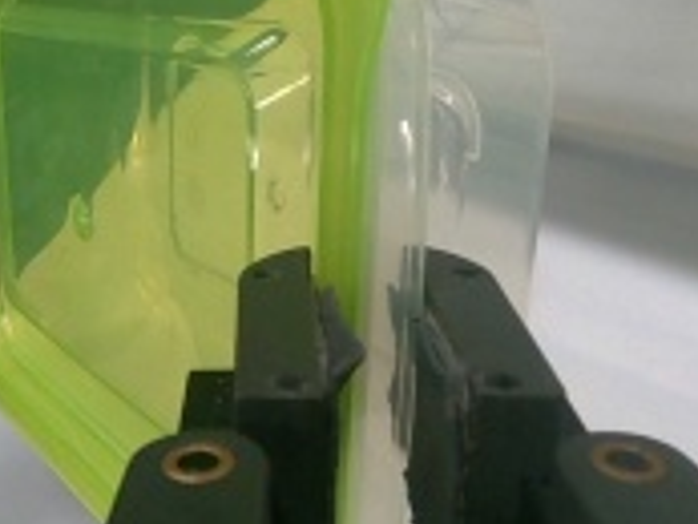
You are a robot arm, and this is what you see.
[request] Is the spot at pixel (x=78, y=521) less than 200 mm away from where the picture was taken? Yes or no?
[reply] No.
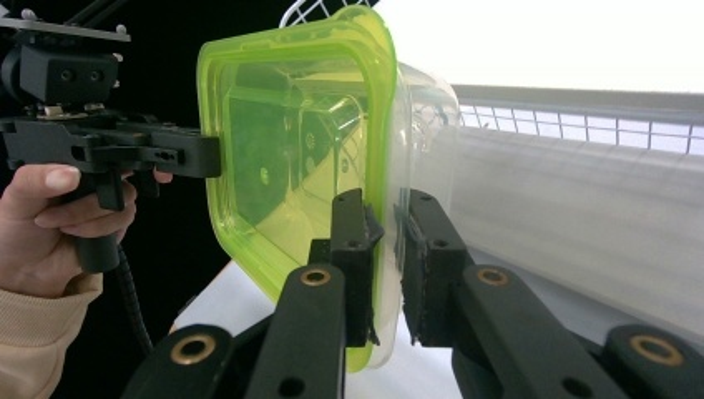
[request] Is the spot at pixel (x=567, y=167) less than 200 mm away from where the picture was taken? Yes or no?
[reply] No.
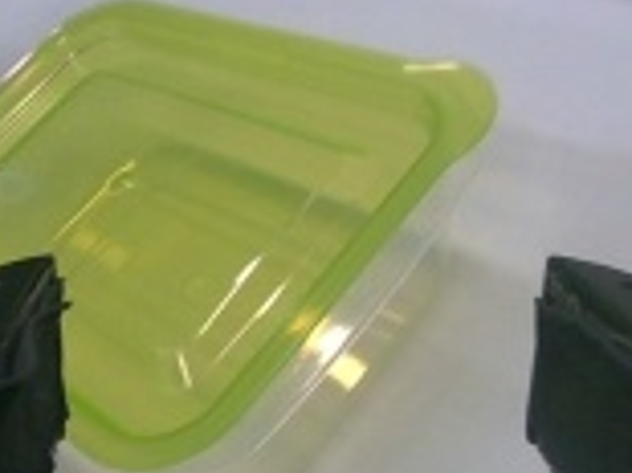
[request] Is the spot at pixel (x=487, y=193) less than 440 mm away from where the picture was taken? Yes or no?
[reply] Yes.
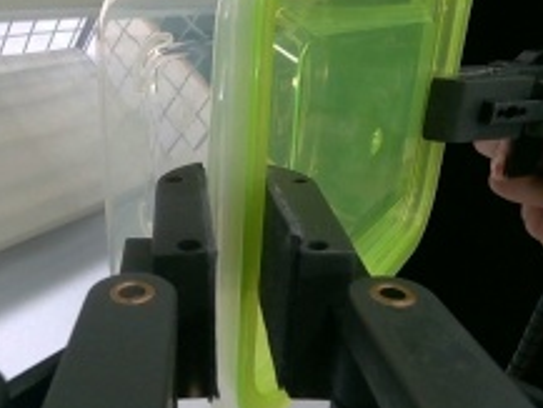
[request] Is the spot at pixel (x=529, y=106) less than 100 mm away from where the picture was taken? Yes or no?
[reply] No.
